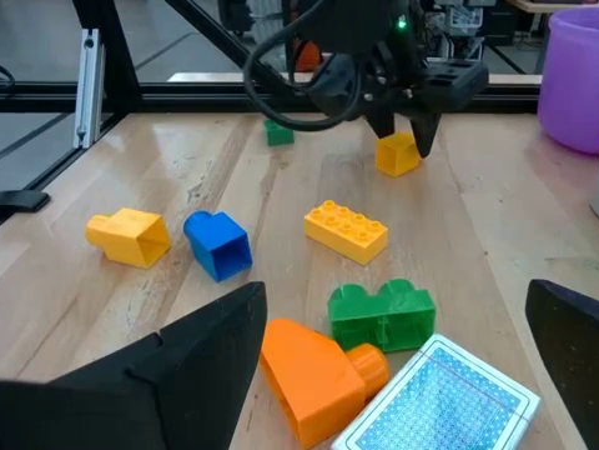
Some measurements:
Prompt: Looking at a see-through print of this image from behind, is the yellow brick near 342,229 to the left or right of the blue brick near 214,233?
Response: left

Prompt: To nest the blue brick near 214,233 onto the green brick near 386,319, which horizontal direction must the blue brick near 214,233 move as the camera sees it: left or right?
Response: right

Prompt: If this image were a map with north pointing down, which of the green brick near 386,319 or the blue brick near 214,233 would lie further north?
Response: the green brick

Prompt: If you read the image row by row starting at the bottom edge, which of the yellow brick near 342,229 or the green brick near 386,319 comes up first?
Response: the green brick

